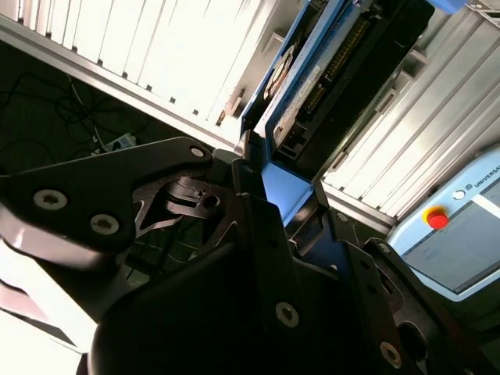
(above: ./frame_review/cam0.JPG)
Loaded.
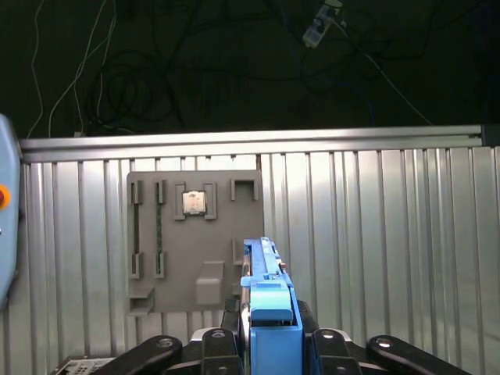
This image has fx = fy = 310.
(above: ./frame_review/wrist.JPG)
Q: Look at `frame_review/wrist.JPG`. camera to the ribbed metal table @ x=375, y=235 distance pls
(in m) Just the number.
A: 0.503
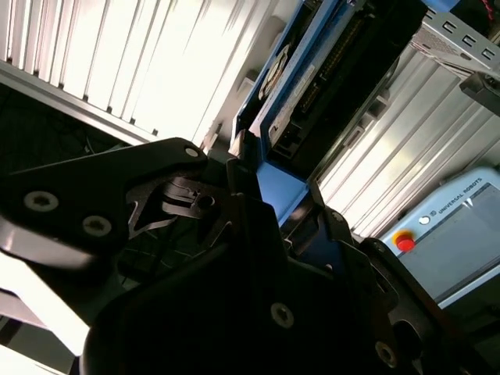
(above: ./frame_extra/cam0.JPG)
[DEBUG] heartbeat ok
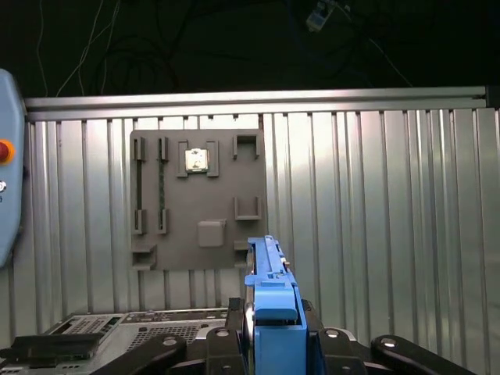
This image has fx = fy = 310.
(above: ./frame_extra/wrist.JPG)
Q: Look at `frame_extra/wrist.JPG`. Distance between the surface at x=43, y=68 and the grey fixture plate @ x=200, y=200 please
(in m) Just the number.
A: 1.273
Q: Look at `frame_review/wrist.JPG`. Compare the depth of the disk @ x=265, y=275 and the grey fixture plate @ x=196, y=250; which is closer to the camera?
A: disk
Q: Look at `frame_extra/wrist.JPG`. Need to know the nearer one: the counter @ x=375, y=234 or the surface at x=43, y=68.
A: counter @ x=375, y=234
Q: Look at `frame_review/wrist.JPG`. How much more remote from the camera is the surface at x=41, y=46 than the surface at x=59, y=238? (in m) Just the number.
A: 0.822
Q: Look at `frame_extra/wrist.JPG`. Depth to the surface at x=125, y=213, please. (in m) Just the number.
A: 0.483
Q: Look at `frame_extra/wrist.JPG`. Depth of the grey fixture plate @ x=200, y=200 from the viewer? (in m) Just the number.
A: 0.476
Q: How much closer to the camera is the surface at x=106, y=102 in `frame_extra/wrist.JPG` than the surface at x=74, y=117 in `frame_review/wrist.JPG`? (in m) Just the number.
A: 0.809
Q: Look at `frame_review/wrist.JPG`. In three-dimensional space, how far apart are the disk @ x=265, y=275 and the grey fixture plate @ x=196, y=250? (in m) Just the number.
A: 0.334
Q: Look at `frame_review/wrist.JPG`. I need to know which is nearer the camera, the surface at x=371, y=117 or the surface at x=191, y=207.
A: surface at x=191, y=207
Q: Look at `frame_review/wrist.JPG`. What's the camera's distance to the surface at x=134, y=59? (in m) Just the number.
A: 1.301
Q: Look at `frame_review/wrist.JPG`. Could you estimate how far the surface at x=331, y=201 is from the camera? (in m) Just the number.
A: 0.500
